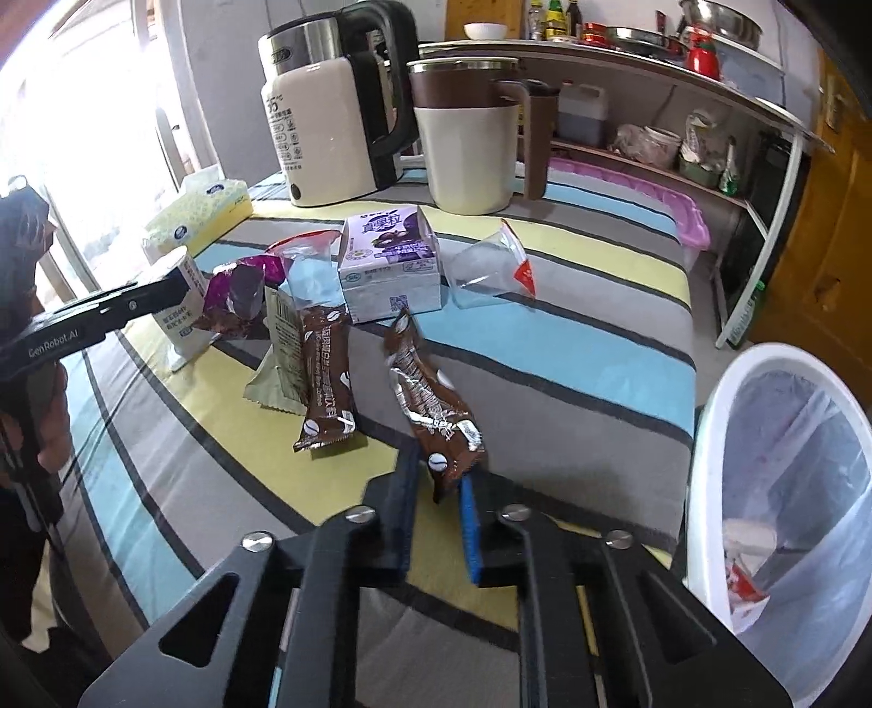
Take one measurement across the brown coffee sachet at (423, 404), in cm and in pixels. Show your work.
Real size ≈ 2.3 cm
Edge pixels: (402, 412), (457, 392)
Size in the image = √((457 - 402)² + (412 - 392)²) = 59 px
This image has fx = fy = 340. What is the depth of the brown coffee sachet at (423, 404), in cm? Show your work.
Depth = focal length × real size / size in the image = 340 × 2.3 / 59 = 13.3 cm
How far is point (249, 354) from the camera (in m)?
0.179
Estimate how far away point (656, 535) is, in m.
0.096
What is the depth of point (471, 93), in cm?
17.5
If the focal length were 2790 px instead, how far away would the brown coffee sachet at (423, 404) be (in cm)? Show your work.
Depth = focal length × real size / size in the image = 2790 × 2.3 / 59 = 108.8 cm
